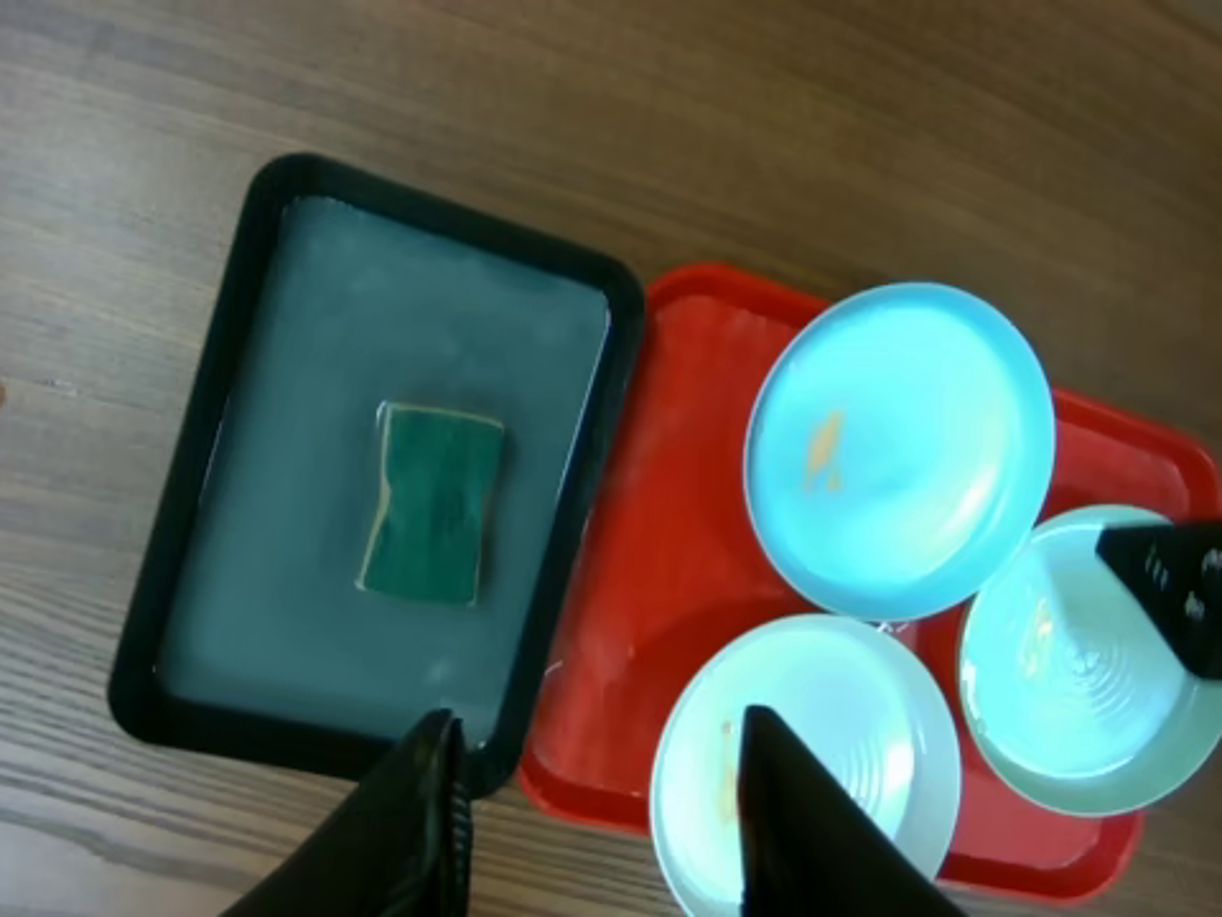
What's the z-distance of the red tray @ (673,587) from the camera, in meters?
0.446 meters
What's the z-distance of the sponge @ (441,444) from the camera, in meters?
0.387 meters
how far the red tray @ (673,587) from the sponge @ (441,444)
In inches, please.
5.8 inches
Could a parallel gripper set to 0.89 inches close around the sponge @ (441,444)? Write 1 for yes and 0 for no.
0
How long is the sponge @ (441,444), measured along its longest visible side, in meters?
0.090 meters
